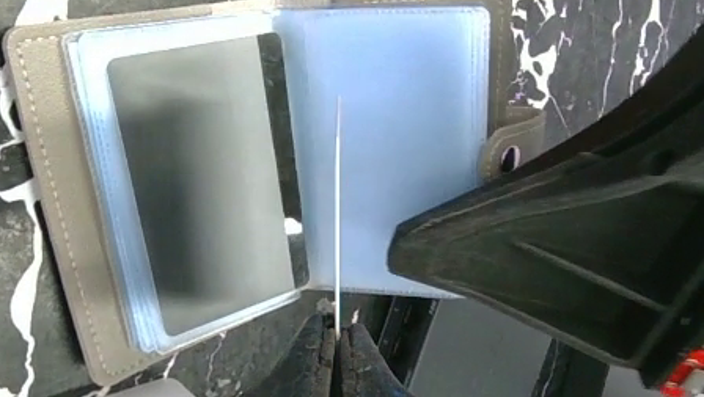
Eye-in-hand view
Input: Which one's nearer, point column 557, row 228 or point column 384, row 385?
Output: Point column 384, row 385.
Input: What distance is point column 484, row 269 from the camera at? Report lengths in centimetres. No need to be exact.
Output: 20 cm.
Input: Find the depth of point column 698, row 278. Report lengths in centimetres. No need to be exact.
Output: 18 cm.
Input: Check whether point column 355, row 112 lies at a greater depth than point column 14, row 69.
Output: Yes.
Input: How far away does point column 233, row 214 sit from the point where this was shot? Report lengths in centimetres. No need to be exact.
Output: 21 cm.
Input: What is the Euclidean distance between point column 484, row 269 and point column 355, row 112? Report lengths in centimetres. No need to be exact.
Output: 6 cm.
